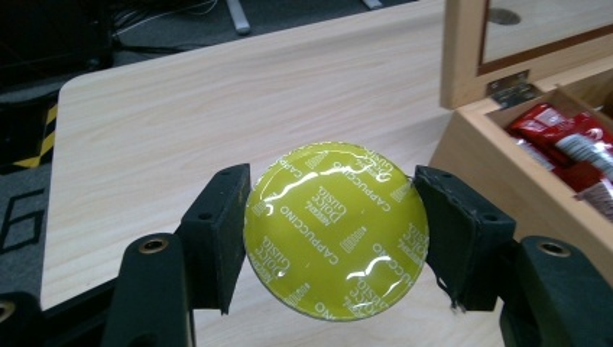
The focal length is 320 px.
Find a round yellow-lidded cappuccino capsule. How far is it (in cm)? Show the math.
Pixel: (337, 221)
Edge pixels: (245, 232), (427, 232)
Apparent span = 427 - 245 = 182 px
Actual span ≈ 5.2 cm
Distance from the camera = focal length * actual span / apparent span = 320 * 5.2 / 182 = 9.1 cm
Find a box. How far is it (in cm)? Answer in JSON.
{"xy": [555, 70], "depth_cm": 22.1}
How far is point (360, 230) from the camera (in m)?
0.086
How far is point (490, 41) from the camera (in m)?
0.197
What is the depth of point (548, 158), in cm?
19.7
